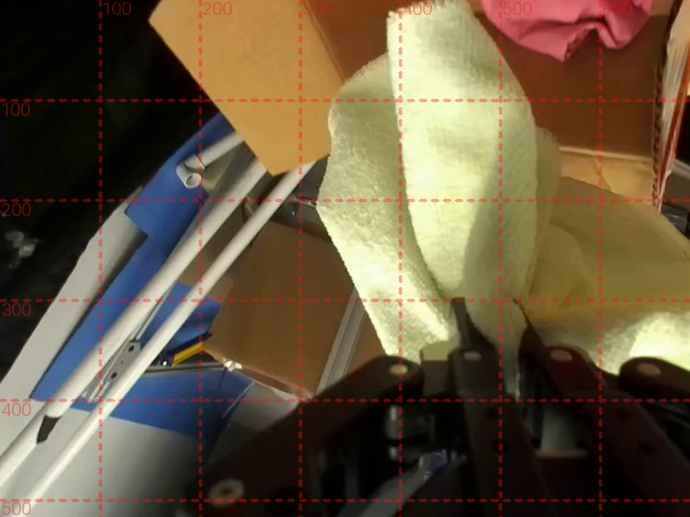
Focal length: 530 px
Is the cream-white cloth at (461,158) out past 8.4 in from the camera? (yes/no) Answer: No
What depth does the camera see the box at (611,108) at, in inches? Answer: 17.3 in
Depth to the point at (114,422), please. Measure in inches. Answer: 60.1 in
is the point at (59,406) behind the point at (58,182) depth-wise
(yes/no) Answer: Yes
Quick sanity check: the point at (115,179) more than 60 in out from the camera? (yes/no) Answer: No
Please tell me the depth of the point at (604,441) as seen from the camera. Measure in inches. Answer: 3.4 in
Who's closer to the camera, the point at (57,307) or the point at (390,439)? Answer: The point at (390,439)
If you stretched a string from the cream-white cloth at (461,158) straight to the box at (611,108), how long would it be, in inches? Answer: 13.9 in
